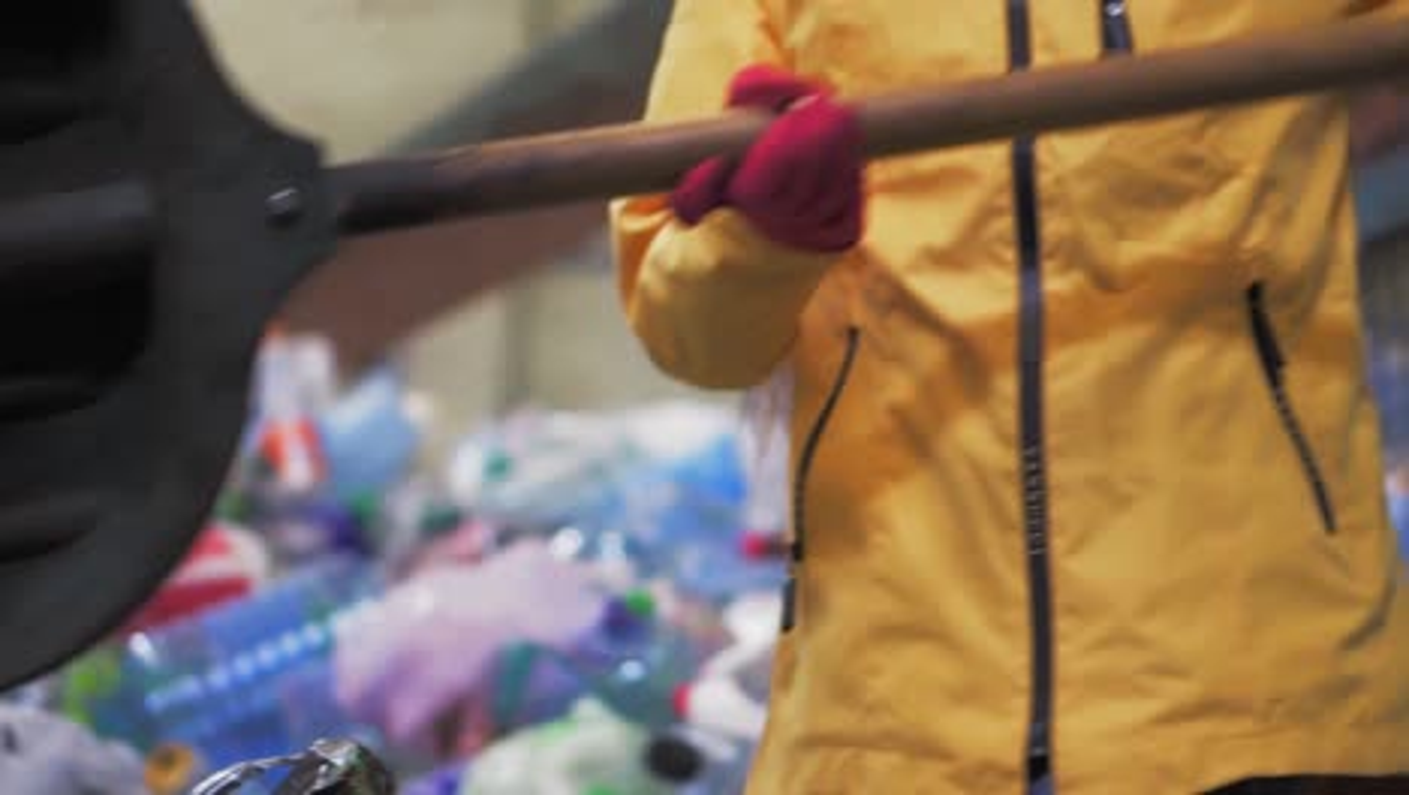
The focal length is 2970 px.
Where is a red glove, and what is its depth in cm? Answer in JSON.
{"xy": [787, 167], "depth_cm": 147.9}
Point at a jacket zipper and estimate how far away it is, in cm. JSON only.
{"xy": [808, 471], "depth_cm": 169.6}
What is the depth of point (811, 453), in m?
1.690
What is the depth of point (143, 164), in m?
1.485
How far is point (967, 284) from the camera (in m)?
1.647
